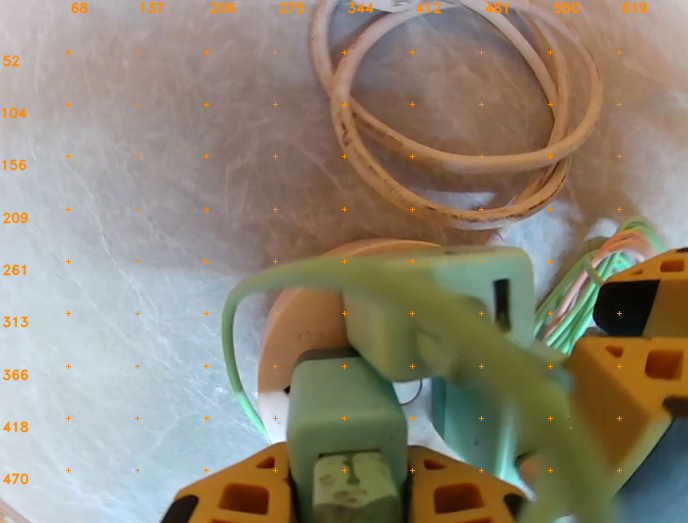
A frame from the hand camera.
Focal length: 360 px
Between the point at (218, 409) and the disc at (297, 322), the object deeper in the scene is the point at (218, 409).
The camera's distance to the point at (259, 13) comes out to 123 mm.
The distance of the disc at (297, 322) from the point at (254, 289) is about 48 mm.
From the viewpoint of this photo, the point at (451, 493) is 65 mm away.
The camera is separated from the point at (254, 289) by 144 mm.
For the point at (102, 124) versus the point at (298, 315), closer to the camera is the point at (298, 315).
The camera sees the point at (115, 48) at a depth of 121 mm.
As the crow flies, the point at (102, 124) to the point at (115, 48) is 42 mm.
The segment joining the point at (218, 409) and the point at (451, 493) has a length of 128 mm.
